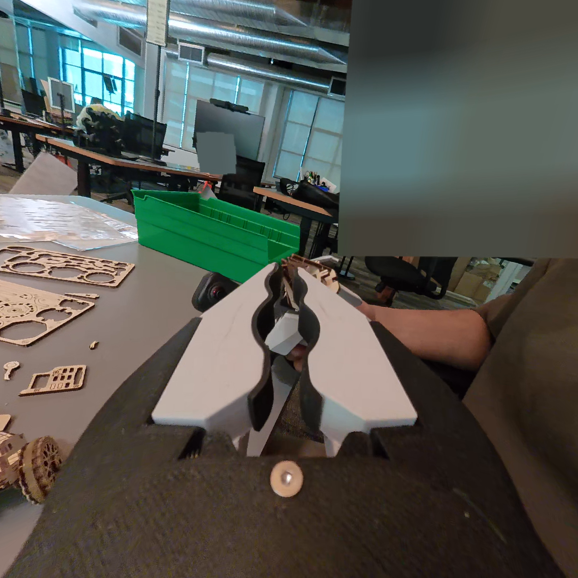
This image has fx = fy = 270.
ok so the spot at (33, 389) and the spot at (252, 168), which one is further away from the camera in this shot
Answer:
The spot at (252, 168)
distance from the spot at (211, 261) to the spot at (252, 168)?
Answer:
About 304.6 cm
What's the depth to the spot at (372, 267)?
Answer:
About 196.1 cm
Which lies at a shorter distance from the camera: the spot at (92, 226) or the spot at (543, 433)?
Answer:
The spot at (543, 433)
Which one is farther, camera-wise: the spot at (572, 314) or the spot at (211, 261)?
Answer:
The spot at (211, 261)
